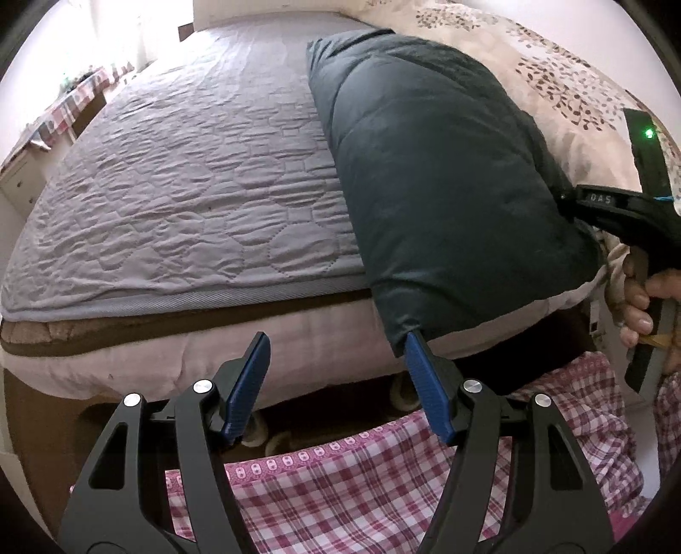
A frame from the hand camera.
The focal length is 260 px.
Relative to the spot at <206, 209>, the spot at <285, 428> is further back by 39.9 cm.
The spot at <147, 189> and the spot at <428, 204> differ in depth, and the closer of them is the spot at <428, 204>.
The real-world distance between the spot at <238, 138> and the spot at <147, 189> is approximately 12.6 cm.
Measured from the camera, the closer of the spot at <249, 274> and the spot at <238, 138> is the spot at <249, 274>.
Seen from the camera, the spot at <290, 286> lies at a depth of 20.0 cm.
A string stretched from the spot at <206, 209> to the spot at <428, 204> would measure 19.6 cm.
